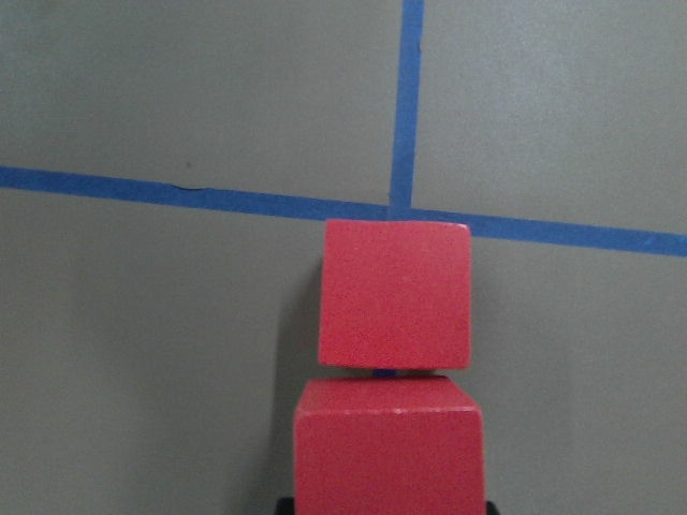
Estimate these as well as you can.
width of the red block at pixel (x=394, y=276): 4.9 cm.
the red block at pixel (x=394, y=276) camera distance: 16.7 cm.
